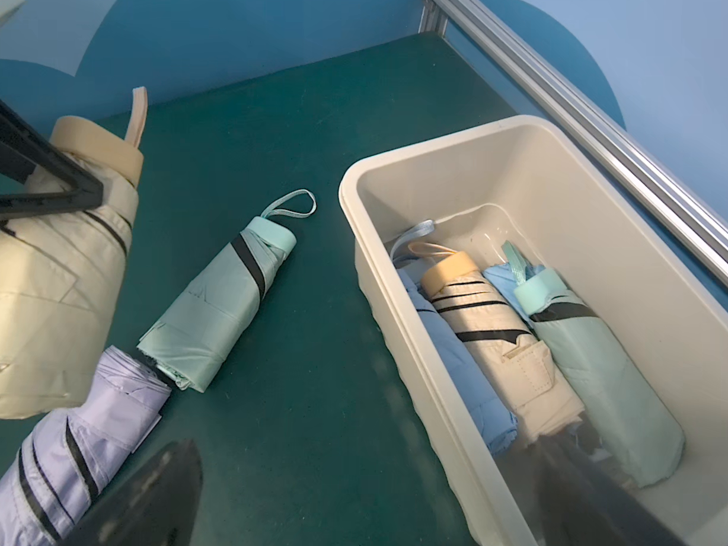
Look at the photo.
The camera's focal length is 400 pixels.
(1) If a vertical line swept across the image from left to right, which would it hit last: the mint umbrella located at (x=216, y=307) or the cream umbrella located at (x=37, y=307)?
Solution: the mint umbrella
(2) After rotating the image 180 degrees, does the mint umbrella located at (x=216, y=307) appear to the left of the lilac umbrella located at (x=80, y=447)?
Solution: yes
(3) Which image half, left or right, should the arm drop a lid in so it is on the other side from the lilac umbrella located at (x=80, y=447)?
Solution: right
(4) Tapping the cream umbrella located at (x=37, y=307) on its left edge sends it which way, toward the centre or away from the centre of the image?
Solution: toward the centre
